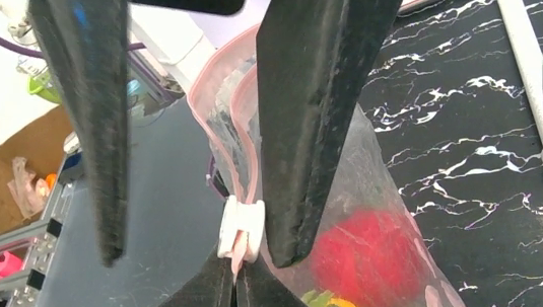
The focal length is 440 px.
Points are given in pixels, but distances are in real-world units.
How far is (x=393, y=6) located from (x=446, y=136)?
0.480 meters

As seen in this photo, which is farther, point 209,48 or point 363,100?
point 363,100

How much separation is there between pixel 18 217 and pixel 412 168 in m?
1.206

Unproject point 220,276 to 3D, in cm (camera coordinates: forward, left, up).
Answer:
(10.1, 1.2, -2.9)

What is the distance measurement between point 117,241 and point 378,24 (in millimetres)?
68

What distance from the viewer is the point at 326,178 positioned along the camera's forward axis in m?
0.096

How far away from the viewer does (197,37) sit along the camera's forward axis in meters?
0.477

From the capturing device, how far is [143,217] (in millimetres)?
715

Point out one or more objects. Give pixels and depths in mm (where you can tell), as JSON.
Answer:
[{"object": "bag", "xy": [366, 218]}, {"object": "pink zipper", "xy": [249, 132]}, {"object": "white slider", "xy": [242, 231], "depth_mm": 118}]

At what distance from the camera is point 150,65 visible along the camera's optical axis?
0.875 metres

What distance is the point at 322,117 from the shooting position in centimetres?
9.1

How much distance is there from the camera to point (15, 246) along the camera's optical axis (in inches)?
33.12

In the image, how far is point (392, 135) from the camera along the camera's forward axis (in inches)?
22.63

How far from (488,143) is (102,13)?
506 millimetres

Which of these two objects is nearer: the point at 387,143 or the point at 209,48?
the point at 209,48

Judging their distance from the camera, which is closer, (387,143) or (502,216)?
(502,216)

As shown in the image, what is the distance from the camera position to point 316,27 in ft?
0.303

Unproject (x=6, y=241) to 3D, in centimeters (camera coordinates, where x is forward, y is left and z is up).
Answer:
(85.3, 54.4, -18.0)
